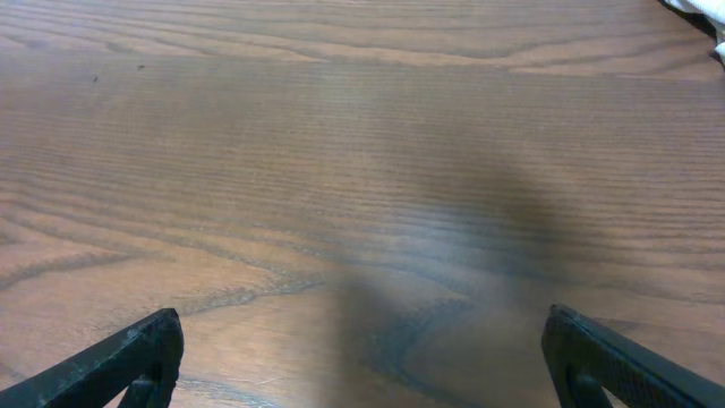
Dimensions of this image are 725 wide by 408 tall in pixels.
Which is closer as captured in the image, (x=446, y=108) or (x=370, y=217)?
(x=370, y=217)

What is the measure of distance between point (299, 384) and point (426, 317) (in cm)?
6.9

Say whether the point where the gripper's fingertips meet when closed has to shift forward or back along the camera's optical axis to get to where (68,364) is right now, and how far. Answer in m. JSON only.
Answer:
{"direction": "back", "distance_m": 0.030}

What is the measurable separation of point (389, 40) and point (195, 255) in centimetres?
21.9

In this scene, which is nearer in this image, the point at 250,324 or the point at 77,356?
the point at 77,356

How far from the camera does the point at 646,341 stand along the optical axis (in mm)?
172

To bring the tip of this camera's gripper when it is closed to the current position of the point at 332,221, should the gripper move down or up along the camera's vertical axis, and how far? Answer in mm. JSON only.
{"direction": "up", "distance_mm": 24}

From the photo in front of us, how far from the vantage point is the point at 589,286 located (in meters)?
0.187

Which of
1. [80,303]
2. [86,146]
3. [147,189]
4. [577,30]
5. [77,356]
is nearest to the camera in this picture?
[77,356]

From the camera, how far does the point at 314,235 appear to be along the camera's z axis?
212 mm

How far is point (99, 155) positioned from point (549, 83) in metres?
0.322

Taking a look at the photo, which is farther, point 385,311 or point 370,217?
point 370,217

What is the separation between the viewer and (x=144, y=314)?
19.4 cm

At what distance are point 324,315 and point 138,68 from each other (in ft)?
0.849

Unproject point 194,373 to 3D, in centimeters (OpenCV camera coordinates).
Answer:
(-8.0, 8.3, 17.7)

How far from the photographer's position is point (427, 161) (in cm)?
23.4

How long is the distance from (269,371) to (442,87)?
0.215m

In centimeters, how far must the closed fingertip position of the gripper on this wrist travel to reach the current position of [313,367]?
9.4

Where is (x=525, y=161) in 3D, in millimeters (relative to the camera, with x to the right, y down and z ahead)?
(104, -26, 229)

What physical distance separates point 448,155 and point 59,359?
0.791 ft

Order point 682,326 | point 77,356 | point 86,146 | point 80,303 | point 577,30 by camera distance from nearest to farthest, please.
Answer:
point 77,356, point 682,326, point 80,303, point 86,146, point 577,30

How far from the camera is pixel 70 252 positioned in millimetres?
215

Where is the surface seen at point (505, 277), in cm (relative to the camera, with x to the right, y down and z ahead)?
(7.7, 3.9, 19.3)

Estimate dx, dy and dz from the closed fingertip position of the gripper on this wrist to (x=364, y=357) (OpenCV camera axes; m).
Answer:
(0.003, 0.040, 0.082)

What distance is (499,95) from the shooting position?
0.851ft

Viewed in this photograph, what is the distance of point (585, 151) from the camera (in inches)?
9.08

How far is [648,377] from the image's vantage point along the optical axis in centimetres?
6.2
